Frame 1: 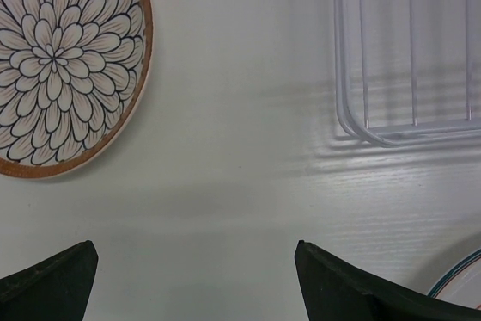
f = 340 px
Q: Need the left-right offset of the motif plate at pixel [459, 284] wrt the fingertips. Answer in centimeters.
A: 17.9 cm to the right, approximately.
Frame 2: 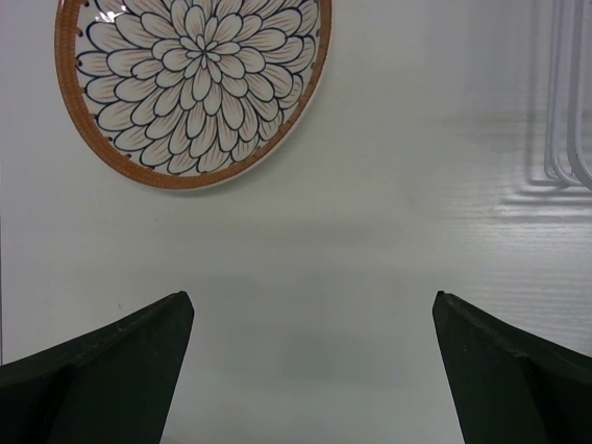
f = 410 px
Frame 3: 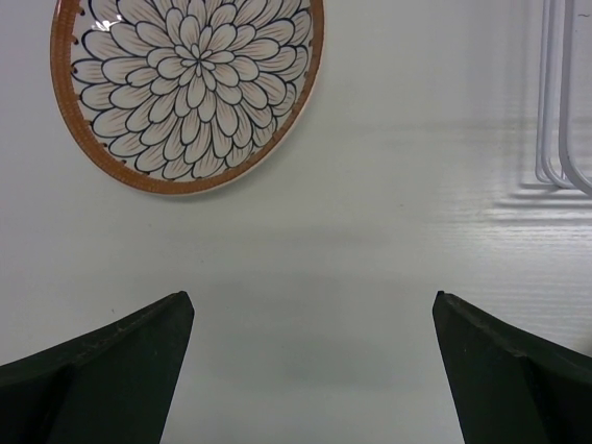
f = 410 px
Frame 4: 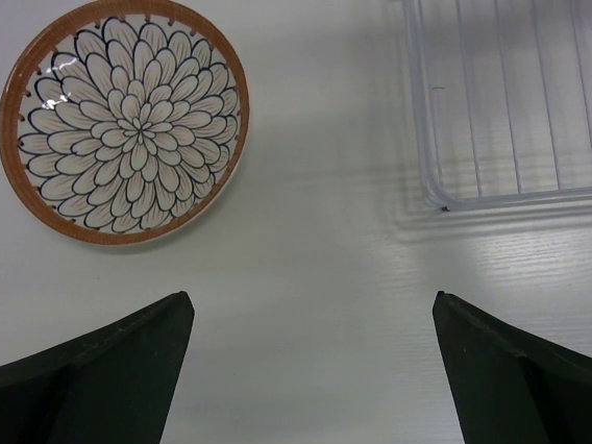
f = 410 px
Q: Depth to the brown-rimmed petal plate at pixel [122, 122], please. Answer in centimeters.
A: The depth is 34.5 cm.
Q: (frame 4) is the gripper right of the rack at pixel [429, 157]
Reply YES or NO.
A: NO.
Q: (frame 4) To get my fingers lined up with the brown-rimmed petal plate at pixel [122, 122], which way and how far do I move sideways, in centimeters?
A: Around 16.7 cm to the left.
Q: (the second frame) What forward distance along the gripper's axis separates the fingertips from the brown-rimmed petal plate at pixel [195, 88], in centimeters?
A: 19.7 cm or so.
